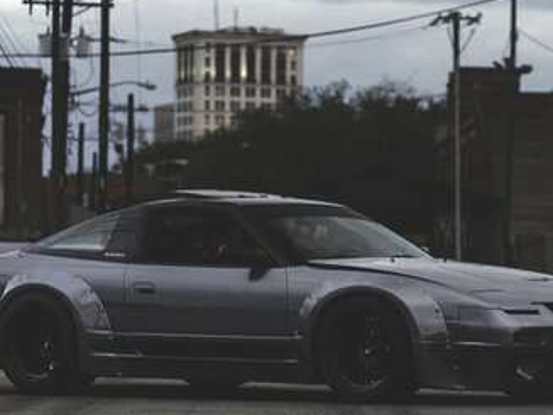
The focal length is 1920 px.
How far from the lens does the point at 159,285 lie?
12.9m

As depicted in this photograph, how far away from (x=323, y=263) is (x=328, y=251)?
0.27 meters

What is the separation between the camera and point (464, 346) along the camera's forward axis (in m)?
11.6

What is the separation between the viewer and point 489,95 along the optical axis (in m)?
79.7

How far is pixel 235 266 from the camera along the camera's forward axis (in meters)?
12.6

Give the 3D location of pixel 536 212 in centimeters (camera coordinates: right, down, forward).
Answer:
(1080, 21, 7942)

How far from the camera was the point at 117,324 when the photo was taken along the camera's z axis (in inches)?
510

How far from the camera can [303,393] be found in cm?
1311

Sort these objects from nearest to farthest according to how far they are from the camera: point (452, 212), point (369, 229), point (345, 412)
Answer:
1. point (345, 412)
2. point (369, 229)
3. point (452, 212)

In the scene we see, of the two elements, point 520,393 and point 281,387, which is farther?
point 281,387

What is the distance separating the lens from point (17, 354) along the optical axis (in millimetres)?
13315

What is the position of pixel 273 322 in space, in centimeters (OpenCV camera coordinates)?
(-2, 74, 1235)

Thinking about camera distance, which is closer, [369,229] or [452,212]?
[369,229]

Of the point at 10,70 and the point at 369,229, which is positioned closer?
the point at 369,229

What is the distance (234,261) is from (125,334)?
933mm

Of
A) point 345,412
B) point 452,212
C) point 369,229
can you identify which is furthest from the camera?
point 452,212

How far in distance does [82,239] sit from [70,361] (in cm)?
89

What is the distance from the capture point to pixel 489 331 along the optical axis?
37.9 ft

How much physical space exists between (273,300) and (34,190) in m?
67.2

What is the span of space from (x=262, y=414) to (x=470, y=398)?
1856 millimetres

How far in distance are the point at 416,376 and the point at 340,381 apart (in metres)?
0.52

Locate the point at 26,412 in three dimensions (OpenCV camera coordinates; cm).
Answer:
(-149, 122, 1151)

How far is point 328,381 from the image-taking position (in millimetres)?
12005
